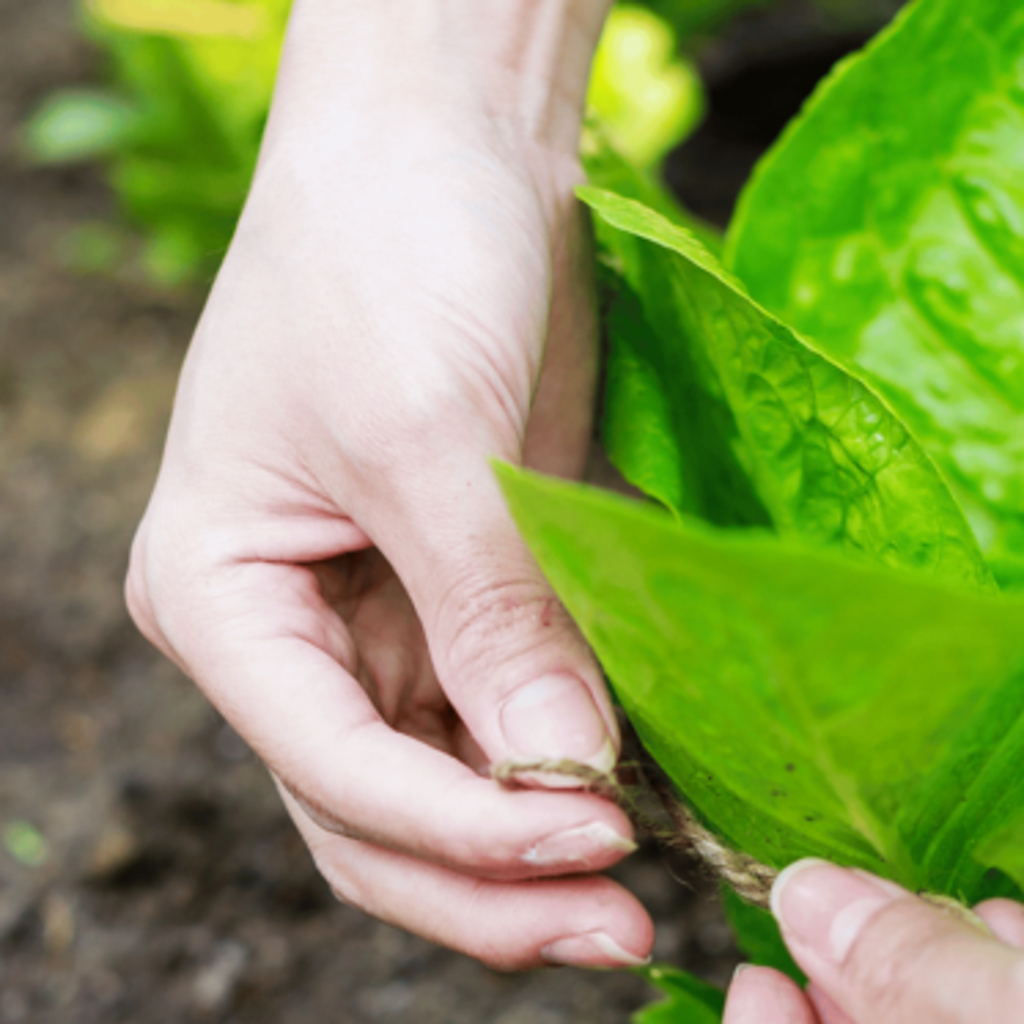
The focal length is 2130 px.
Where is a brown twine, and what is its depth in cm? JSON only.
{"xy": [649, 813], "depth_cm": 33.4}
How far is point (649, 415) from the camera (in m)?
0.346
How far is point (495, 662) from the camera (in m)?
0.318
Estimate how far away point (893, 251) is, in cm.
38.0
